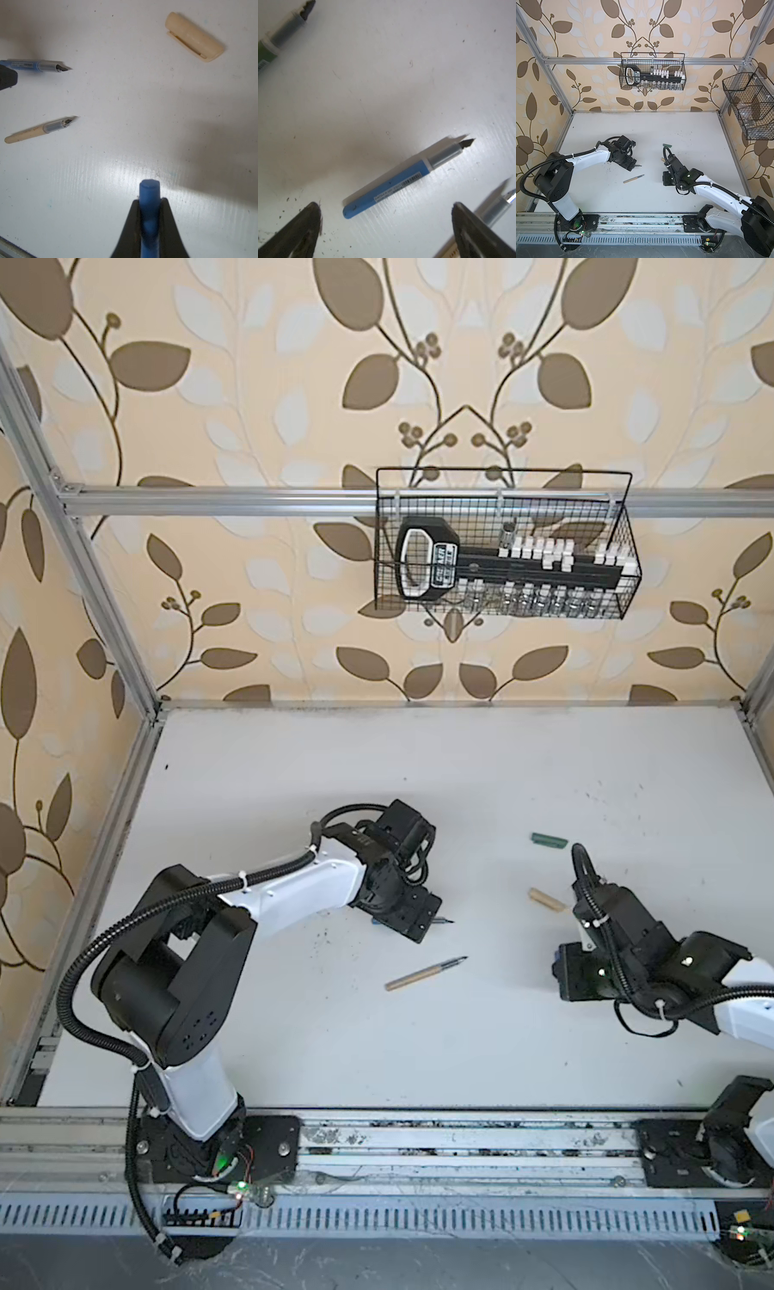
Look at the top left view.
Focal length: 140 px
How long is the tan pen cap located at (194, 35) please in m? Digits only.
0.058
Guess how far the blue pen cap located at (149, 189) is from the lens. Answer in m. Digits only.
0.080
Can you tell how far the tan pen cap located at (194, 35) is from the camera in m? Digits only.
0.128
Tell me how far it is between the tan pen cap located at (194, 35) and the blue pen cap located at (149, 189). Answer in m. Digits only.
0.125
